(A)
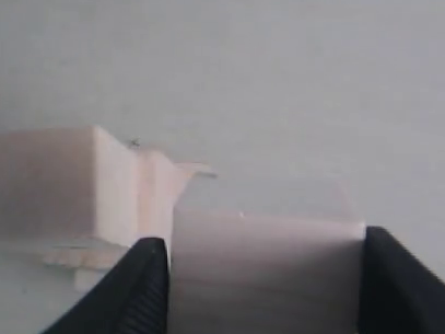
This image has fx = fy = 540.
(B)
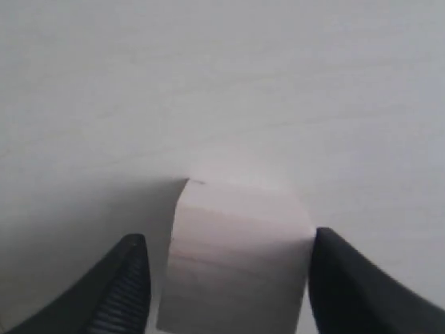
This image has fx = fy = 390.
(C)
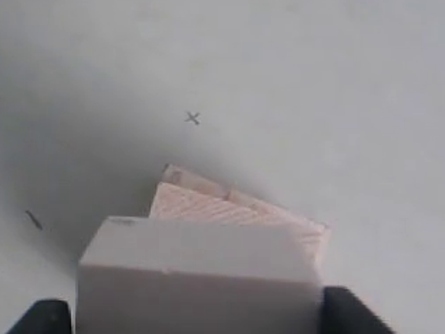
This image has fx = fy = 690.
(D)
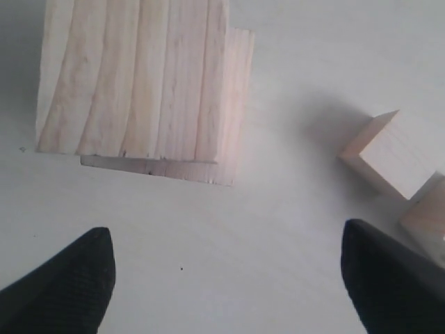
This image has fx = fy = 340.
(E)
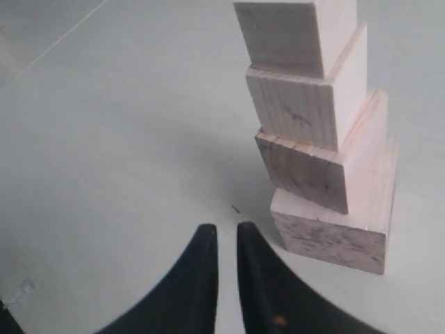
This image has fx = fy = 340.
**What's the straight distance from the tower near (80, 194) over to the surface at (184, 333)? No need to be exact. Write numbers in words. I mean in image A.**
One hundred sixteen millimetres

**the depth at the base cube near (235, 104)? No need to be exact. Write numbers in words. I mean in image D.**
One hundred seventy-one millimetres

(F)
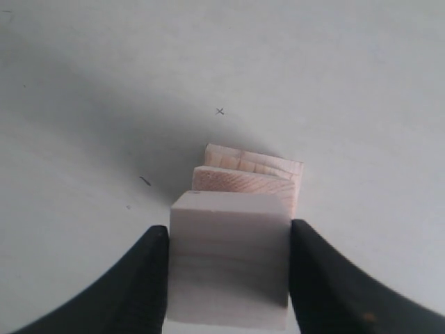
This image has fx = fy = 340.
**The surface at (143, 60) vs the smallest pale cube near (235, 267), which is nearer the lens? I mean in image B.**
The smallest pale cube near (235, 267)

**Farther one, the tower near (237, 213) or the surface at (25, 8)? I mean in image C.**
The surface at (25, 8)

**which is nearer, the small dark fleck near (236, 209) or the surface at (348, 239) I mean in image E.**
The surface at (348, 239)

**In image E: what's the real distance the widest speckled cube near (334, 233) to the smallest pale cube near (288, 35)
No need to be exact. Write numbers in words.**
One hundred fifty-four millimetres

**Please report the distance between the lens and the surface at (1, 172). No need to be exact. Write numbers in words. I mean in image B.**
One hundred fifty-one millimetres

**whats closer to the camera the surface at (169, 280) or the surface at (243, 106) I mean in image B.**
The surface at (169, 280)

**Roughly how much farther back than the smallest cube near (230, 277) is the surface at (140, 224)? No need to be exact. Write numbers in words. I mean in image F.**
Two hundred forty-five millimetres

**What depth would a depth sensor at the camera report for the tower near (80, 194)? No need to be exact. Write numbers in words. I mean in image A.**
Two hundred twenty-one millimetres

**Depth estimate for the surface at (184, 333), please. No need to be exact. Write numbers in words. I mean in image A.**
One hundred nineteen millimetres

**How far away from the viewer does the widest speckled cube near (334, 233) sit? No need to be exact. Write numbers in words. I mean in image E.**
Two hundred forty-seven millimetres

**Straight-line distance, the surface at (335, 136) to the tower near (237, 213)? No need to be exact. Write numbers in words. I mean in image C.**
One hundred sixty millimetres

